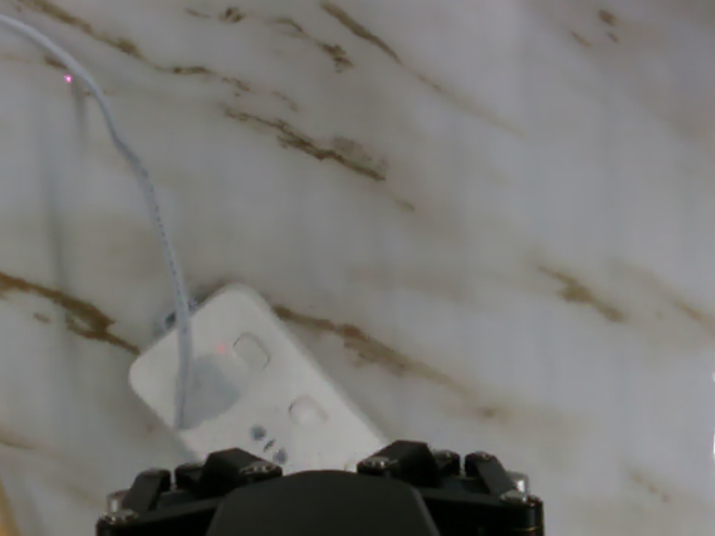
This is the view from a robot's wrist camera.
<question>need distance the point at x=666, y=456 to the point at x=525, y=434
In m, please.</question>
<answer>0.084 m</answer>
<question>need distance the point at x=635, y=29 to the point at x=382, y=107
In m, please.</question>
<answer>0.137 m</answer>
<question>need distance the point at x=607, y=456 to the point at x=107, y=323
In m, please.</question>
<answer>0.284 m</answer>
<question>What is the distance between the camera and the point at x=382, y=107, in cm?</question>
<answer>34.7 cm</answer>
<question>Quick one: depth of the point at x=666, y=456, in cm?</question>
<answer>39.1 cm</answer>
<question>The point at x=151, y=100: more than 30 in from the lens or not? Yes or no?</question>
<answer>No</answer>
